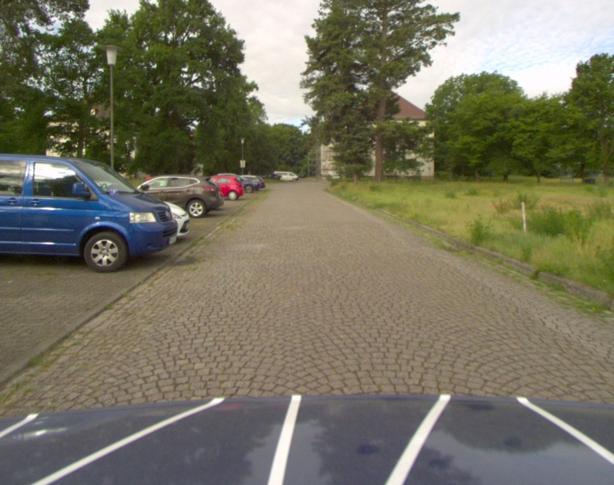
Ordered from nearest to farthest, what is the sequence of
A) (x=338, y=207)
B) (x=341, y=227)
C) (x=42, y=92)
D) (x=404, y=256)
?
1. (x=404, y=256)
2. (x=341, y=227)
3. (x=338, y=207)
4. (x=42, y=92)

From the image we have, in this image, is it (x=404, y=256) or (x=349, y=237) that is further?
(x=349, y=237)

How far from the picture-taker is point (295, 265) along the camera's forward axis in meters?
8.13

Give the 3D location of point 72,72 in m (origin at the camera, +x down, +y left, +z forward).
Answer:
(-18.37, 25.53, 45.22)

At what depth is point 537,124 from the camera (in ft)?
155

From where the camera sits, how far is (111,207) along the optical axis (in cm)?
721

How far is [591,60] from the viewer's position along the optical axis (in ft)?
120

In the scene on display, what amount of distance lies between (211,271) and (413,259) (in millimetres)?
3945

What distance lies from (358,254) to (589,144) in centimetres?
3457

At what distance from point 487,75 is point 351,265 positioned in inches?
2763

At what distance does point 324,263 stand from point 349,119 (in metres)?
40.8

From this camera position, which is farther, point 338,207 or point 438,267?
point 338,207

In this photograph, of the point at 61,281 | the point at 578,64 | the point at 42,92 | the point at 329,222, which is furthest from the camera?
the point at 42,92

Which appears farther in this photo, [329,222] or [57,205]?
[329,222]

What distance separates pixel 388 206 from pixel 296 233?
25.0 ft

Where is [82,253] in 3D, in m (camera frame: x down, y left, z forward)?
(0.17, 3.74, 7.38)

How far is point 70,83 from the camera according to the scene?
45.0 meters

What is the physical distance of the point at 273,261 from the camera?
879cm

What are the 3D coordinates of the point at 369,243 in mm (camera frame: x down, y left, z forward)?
(2, -1485, 10540)

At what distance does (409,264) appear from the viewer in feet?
27.1

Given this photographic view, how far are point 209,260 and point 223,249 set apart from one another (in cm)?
126

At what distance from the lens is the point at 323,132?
47341 millimetres

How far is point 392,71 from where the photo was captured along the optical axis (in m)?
41.9
